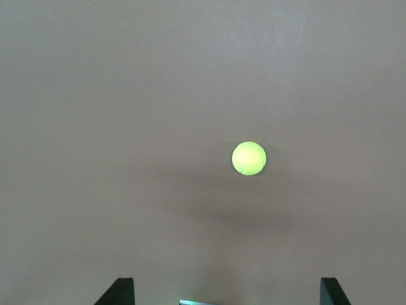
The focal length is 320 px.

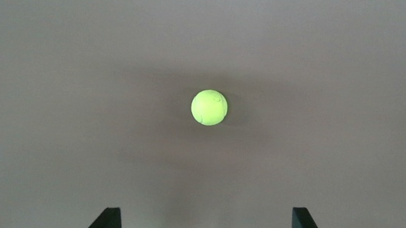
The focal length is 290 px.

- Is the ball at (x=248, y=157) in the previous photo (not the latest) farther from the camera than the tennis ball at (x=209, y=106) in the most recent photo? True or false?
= True.
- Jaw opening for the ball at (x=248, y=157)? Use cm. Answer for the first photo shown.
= 7
